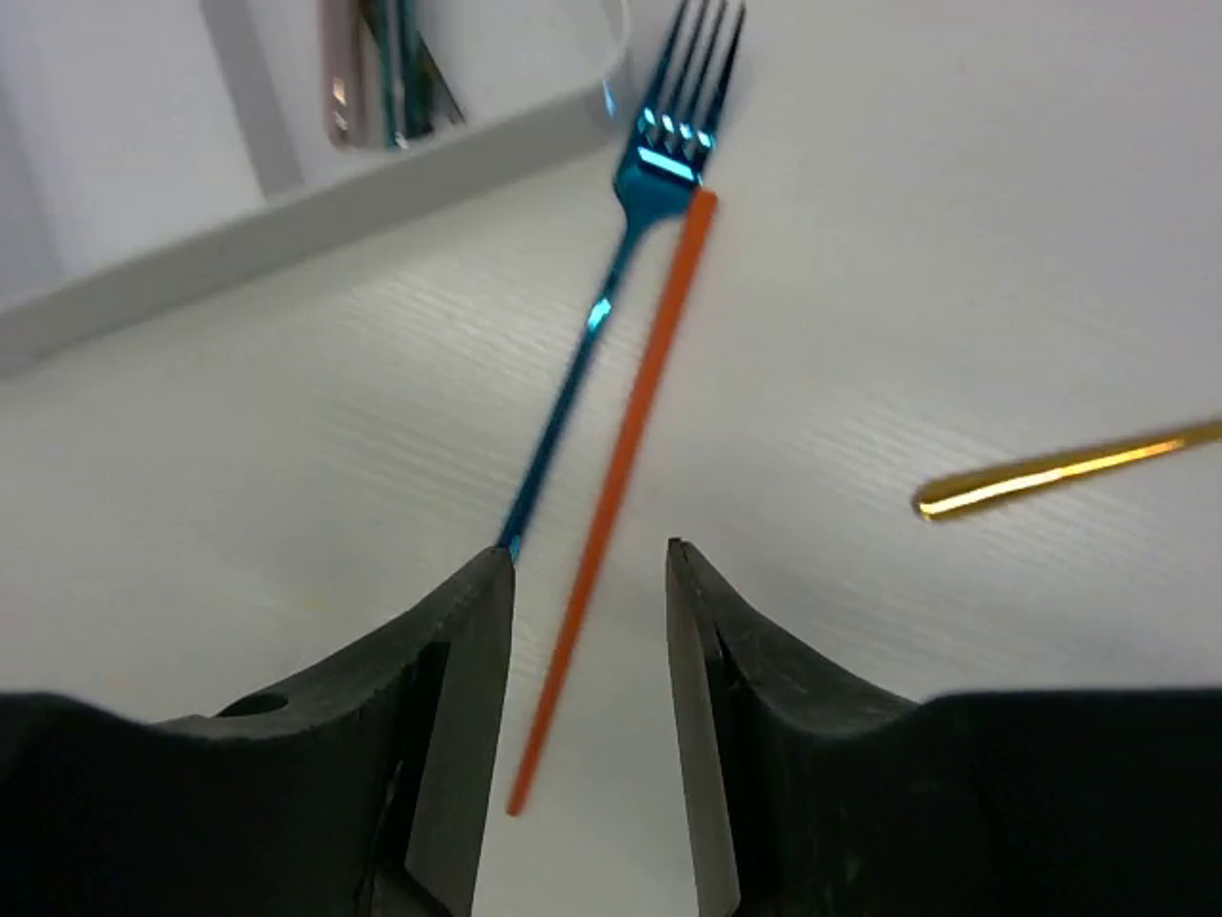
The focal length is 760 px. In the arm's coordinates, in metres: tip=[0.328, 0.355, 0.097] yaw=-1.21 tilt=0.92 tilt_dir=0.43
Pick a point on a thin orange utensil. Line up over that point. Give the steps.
Thin orange utensil: at (621, 449)
Going straight down, the gripper lands at: (618, 540)
Offset right in the image ≈ 0.001 m
Offset up in the image ≈ 0.025 m
Image right, in the arm's axes = (cos(yaw), sin(yaw)) = (cos(-1.21), sin(-1.21)) = (0.353, -0.936)
Image up, in the arm's axes = (-sin(yaw), cos(yaw)) = (0.936, 0.353)
Move = offset right · image right + offset up · image up = 0.001 · (0.353, -0.936) + 0.025 · (0.936, 0.353) = (0.024, 0.008) m
Target = tip + move = (0.328, 0.355) + (0.024, 0.008) = (0.352, 0.363) m
Length of the move = √(0.024² + 0.008²) = 0.025 m
Lined up to begin with (within 0.02 m)? 0.025 ≥ 0.02, so no
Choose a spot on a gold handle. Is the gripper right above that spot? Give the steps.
Gold handle: at (1060, 474)
Going straight down, the gripper lands at: (618, 540)
Offset right in the image ≈ 0.123 m
Offset up in the image ≈ 0.017 m
Image right, in the arm's axes = (cos(yaw), sin(yaw)) = (cos(-1.21), sin(-1.21)) = (0.353, -0.936)
Image up, in the arm's axes = (-sin(yaw), cos(yaw)) = (0.936, 0.353)
Move = offset right · image right + offset up · image up = 0.123 · (0.353, -0.936) + 0.017 · (0.936, 0.353) = (0.059, -0.109) m
Target = tip + move = (0.328, 0.355) + (0.059, -0.109) = (0.387, 0.246) m
Length of the move = √(0.059² + (-0.109)²) = 0.124 m
Lined up (within 0.02 m)? 0.124 ≥ 0.02, so no
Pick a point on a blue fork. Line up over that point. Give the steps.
Blue fork: at (592, 316)
Going straight down, the gripper lands at: (618, 540)
Offset right in the image ≈ -0.006 m
Offset up in the image ≈ 0.063 m
Image right, in the arm's axes = (cos(yaw), sin(yaw)) = (cos(-1.21), sin(-1.21)) = (0.353, -0.936)
Image up, in the arm's axes = (-sin(yaw), cos(yaw)) = (0.936, 0.353)
Move = offset right · image right + offset up · image up = -0.006 · (0.353, -0.936) + 0.063 · (0.936, 0.353) = (0.057, 0.028) m
Target = tip + move = (0.328, 0.355) + (0.057, 0.028) = (0.385, 0.383) m
Length of the move = √(0.057² + 0.028²) = 0.064 m
Lined up to begin with (within 0.02 m)? 0.064 ≥ 0.02, so no
